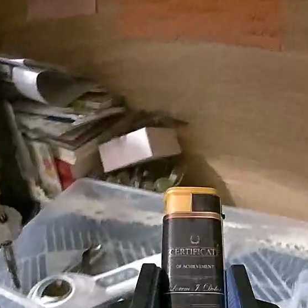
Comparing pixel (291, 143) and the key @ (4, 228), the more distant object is pixel (291, 143).
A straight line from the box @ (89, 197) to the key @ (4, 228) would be 0.213 m long.
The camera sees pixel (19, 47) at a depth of 0.524 m.
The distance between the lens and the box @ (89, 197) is 0.373 m.
